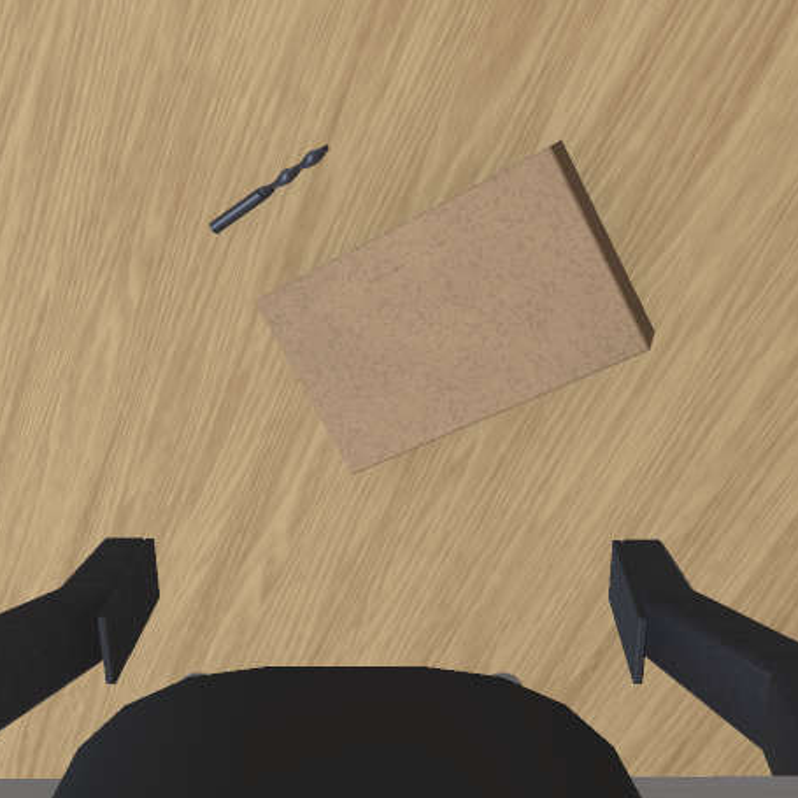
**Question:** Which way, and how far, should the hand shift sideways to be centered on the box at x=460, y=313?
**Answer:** 0.6 in right

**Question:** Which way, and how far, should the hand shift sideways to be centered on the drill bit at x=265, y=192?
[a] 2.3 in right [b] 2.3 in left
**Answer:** [b] 2.3 in left

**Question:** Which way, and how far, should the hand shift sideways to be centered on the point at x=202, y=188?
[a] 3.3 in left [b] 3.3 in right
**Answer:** [a] 3.3 in left

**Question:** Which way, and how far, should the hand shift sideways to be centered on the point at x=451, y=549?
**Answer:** 0.5 in right

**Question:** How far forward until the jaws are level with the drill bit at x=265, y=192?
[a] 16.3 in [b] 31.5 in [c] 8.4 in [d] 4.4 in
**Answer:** [c] 8.4 in

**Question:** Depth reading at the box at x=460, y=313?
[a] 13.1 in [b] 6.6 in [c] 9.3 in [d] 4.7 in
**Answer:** [a] 13.1 in

